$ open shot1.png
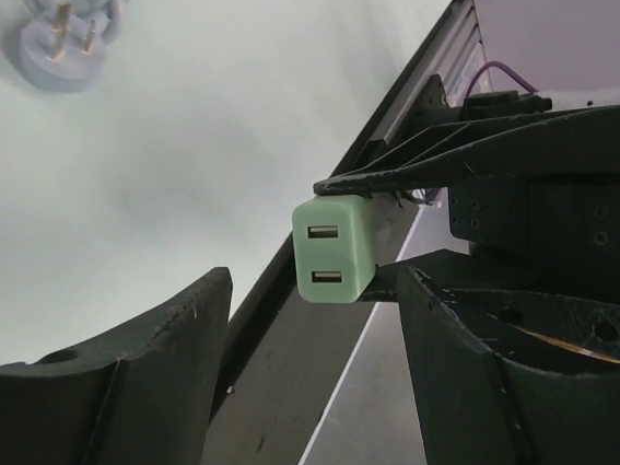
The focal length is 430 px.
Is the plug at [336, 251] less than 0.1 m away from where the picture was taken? Nope.
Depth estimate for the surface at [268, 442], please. Roughly 0.361 m.
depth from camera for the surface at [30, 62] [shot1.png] Roughly 0.203 m.
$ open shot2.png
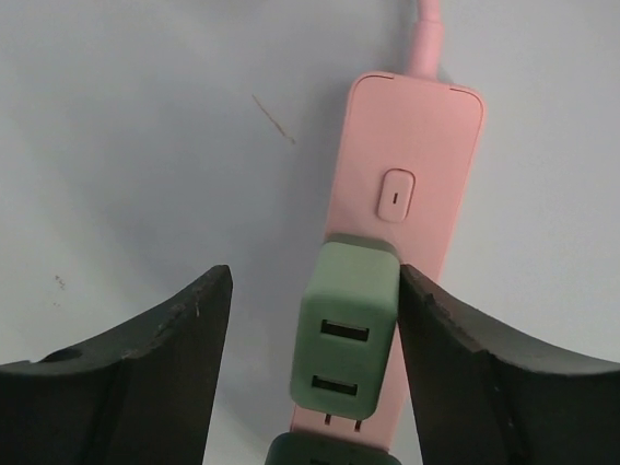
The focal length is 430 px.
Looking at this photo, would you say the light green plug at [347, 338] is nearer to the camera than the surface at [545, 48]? Yep.
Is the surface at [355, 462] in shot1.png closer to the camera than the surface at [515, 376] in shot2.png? Nope.
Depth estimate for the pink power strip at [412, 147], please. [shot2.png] Roughly 0.134 m.
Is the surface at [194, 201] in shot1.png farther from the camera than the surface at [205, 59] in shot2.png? Yep.
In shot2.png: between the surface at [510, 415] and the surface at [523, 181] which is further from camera The surface at [523, 181].
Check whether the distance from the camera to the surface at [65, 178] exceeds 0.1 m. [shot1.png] Yep.
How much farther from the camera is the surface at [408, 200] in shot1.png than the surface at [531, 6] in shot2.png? 0.390 m.
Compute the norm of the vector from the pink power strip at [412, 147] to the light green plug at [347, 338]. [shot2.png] Roughly 0.063 m.
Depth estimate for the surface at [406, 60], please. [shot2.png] Roughly 0.148 m.
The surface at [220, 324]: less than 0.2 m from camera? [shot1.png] Yep.
